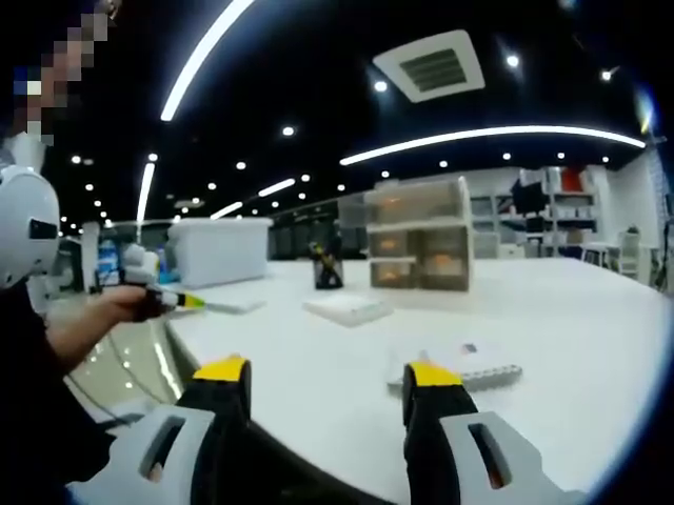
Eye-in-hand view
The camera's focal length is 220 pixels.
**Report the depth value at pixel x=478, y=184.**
417.1 cm

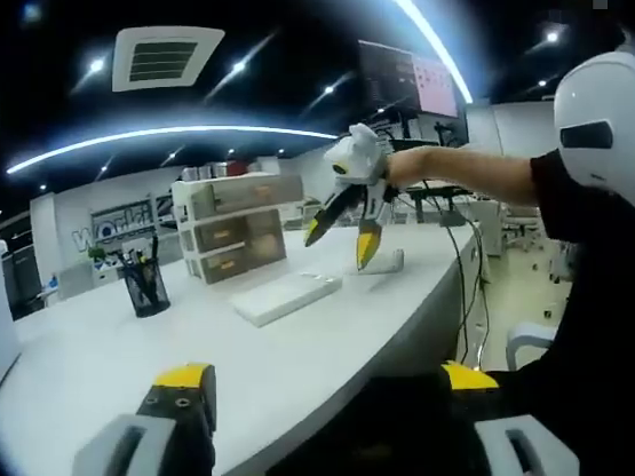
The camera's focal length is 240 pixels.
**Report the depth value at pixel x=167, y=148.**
400.1 cm

